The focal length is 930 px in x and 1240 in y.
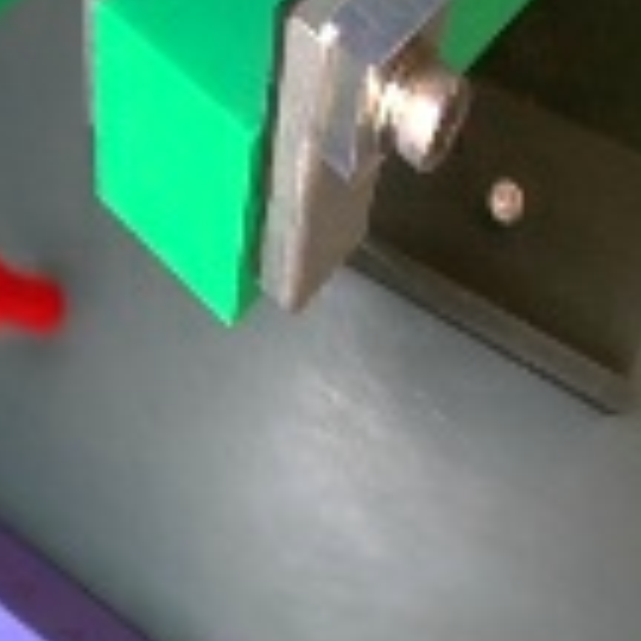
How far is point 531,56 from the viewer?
0.297 meters

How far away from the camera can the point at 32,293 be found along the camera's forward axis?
0.316 metres

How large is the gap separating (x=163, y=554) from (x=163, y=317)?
0.064m

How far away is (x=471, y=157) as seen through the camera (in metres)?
0.309

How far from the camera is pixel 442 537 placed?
31.0 centimetres

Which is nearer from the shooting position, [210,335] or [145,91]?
[145,91]

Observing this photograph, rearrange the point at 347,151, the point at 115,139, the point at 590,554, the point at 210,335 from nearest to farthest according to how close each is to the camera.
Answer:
the point at 347,151 < the point at 115,139 < the point at 590,554 < the point at 210,335

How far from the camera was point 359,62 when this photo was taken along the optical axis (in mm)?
112

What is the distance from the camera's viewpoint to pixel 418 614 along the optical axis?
0.310 metres

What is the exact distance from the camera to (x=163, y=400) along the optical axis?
1.084ft

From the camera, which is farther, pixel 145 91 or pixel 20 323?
pixel 20 323

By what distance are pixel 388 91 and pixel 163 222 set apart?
0.044 m

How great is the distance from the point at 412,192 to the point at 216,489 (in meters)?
0.101

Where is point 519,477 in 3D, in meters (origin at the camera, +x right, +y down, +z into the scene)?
(0.061, 0.037, 0.307)

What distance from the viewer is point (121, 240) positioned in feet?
1.106

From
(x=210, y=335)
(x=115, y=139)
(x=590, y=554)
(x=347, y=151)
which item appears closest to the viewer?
(x=347, y=151)

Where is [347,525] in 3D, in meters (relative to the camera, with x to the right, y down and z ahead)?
(0.008, 0.051, 0.316)

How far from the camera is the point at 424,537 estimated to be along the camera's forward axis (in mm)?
311

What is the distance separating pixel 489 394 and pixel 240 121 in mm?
197

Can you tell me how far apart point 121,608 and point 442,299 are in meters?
0.147

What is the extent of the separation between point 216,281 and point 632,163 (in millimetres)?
194

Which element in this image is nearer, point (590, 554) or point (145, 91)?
point (145, 91)

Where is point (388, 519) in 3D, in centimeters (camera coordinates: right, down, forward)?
(2.2, 4.9, 31.4)
